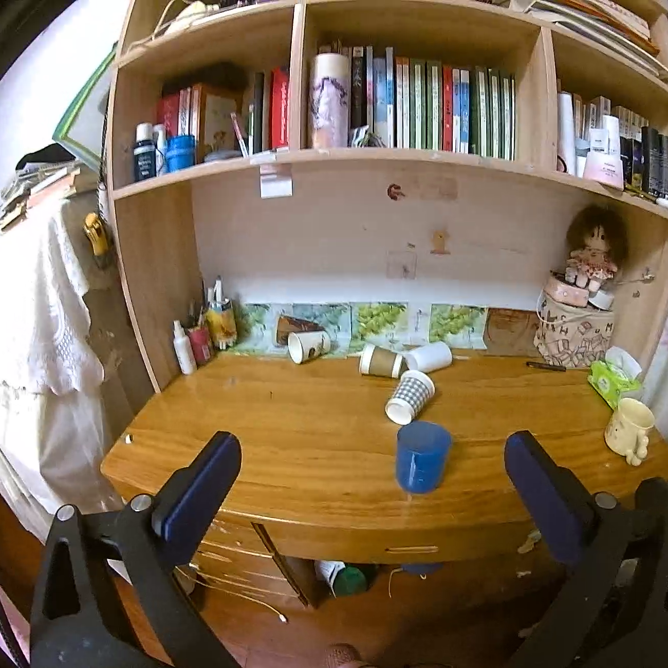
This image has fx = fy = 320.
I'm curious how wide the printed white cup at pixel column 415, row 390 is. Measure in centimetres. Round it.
6 centimetres
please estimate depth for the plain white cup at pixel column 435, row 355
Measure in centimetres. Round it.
69 centimetres
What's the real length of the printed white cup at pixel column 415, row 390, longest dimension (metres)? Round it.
0.10 metres
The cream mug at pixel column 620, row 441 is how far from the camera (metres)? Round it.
0.43 metres
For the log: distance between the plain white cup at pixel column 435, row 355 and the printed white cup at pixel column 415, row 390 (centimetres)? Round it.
16 centimetres
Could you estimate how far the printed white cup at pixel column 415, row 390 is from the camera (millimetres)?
555 millimetres
